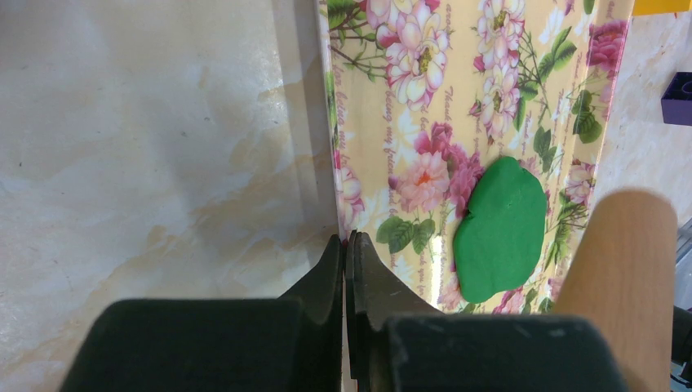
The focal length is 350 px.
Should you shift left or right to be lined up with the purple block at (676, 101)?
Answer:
right
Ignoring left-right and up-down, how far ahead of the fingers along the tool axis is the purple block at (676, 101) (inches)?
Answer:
7.4
